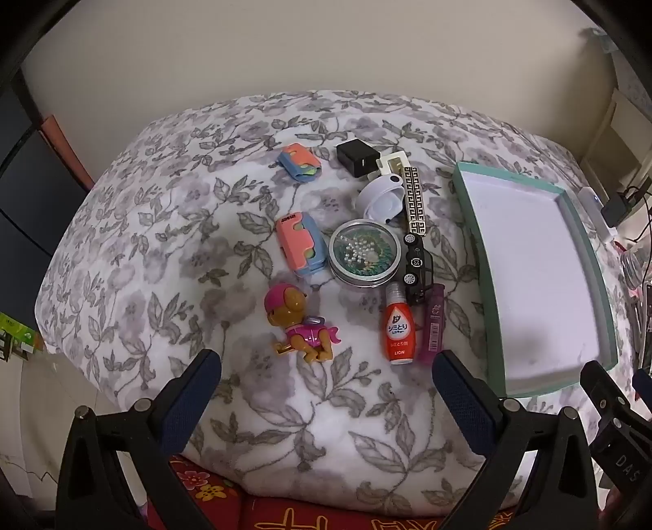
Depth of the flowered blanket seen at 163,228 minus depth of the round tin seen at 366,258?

approximately 3.2 inches

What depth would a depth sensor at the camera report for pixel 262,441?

approximately 7.3 inches

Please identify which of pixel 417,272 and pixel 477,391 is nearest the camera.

pixel 477,391

